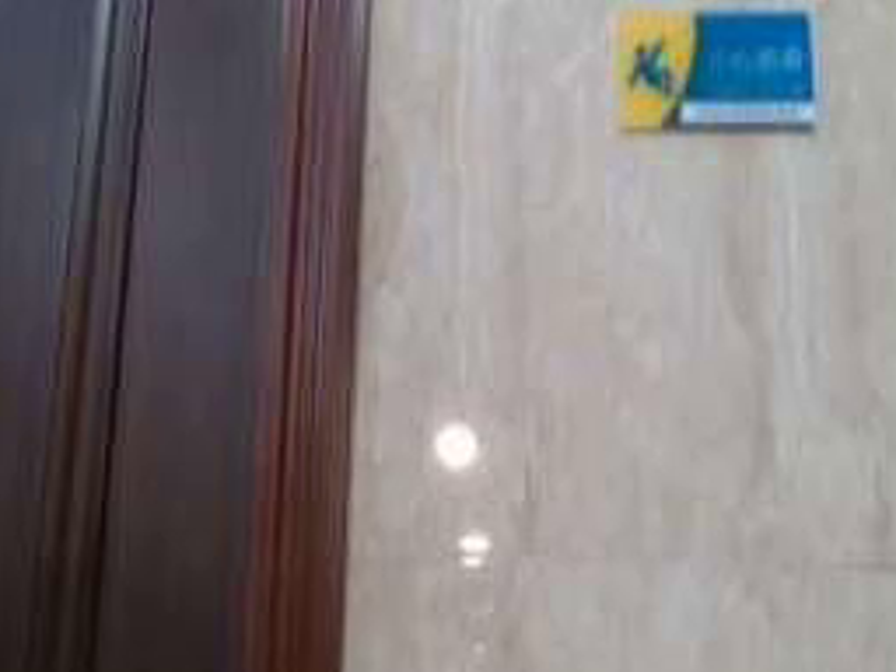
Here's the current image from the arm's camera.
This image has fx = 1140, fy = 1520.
Need the small blue-yellow sign's length. Use mm. Number only. 127
Depth to the small blue-yellow sign, please. Use mm. Number only. 752
